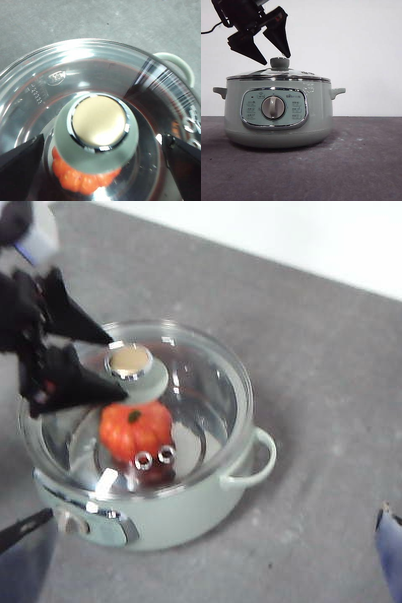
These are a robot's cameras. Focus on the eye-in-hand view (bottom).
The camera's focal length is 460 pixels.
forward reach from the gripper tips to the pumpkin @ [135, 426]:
13.7 inches.
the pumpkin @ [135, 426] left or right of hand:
Left.
